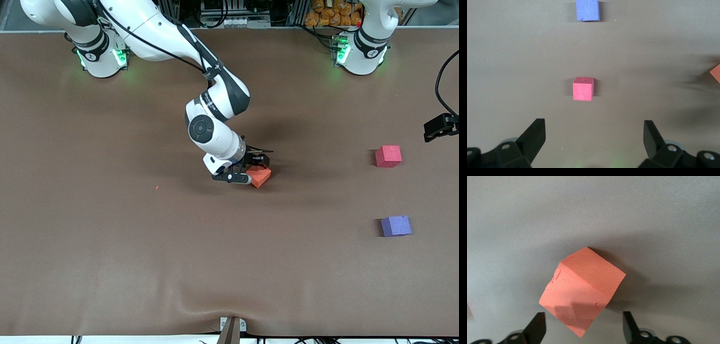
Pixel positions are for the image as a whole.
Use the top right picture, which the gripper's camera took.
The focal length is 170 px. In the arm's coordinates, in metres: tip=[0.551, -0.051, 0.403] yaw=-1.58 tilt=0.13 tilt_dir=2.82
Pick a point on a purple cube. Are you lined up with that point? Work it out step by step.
Purple cube: pixel (587, 9)
Where the gripper would land: (606, 59)
Offset right in the image ≈ -0.051 m
Offset up in the image ≈ 0.156 m
Image right, in the arm's axes = (cos(yaw), sin(yaw)) = (cos(-1.58), sin(-1.58)) = (-0.009, -1.000)
Image up, in the arm's axes = (-sin(yaw), cos(yaw)) = (1.000, -0.009)
Move = offset right * image right + offset up * image up = -0.051 * (-0.009, -1.000) + 0.156 * (1.000, -0.009) = (0.156, 0.050) m
Goal = tip + move = (0.551, -0.051) + (0.156, 0.050) = (0.707, -0.001) m
Distance to move = sqrt(0.156^2 + 0.050^2) = 0.164 m
Lined up (within 0.02 m)? 0.164 >= 0.02, so no
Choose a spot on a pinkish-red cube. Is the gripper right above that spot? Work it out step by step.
Pinkish-red cube: pixel (583, 89)
Where the gripper would land: (606, 59)
Offset right in the image ≈ -0.074 m
Offset up in the image ≈ -0.086 m
Image right, in the arm's axes = (cos(yaw), sin(yaw)) = (cos(-1.58), sin(-1.58)) = (-0.009, -1.000)
Image up, in the arm's axes = (-sin(yaw), cos(yaw)) = (1.000, -0.009)
Move = offset right * image right + offset up * image up = -0.074 * (-0.009, -1.000) + (-0.086) * (1.000, -0.009) = (-0.085, 0.075) m
Goal = tip + move = (0.551, -0.051) + (-0.085, 0.075) = (0.466, 0.024) m
Distance to move = sqrt((-0.085)^2 + 0.075^2) = 0.113 m
Lined up (within 0.02 m)? 0.113 >= 0.02, so no
